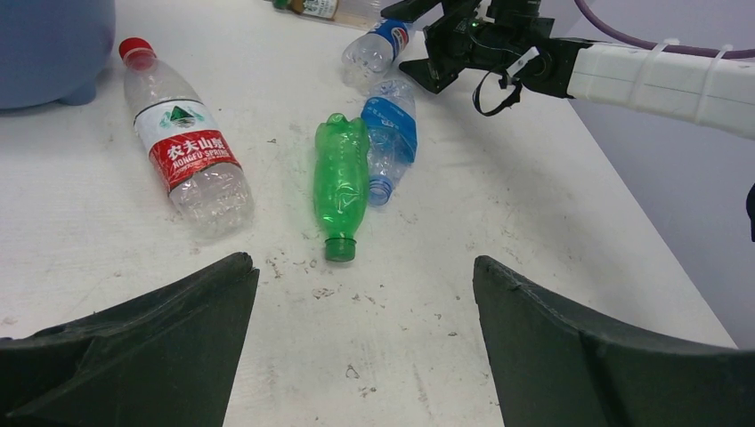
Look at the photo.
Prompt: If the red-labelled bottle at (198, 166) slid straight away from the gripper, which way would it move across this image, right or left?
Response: left

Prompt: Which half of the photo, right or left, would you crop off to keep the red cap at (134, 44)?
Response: right

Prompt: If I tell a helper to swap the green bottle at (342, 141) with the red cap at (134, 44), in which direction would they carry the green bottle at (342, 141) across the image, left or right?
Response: left

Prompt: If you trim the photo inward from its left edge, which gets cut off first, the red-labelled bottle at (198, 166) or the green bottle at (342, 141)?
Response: the red-labelled bottle

